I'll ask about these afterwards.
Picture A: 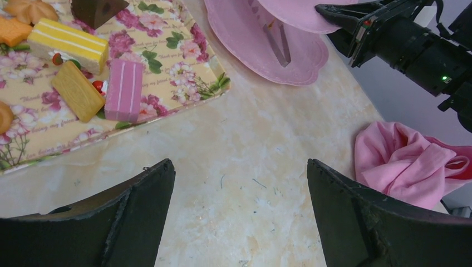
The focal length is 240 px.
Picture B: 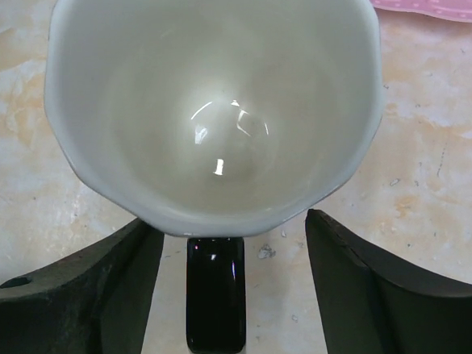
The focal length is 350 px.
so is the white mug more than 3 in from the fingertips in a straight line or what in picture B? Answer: No
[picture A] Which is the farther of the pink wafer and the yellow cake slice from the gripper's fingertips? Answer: yellow cake slice
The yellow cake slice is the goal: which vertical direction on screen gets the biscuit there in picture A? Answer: up
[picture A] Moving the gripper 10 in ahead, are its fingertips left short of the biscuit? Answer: No
